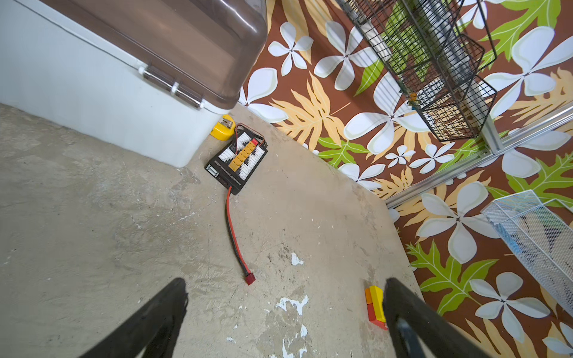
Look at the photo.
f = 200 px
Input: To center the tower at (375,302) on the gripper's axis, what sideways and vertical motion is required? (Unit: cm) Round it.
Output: 19 centimetres right, 32 centimetres down
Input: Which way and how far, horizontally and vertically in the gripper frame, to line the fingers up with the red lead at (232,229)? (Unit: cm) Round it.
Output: 8 centimetres left, 11 centimetres down
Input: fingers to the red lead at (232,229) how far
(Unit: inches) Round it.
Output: 9 inches
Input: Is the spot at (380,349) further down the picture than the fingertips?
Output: yes
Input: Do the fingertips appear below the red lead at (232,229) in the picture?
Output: yes
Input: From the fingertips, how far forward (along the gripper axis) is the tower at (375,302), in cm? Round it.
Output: 20 centimetres
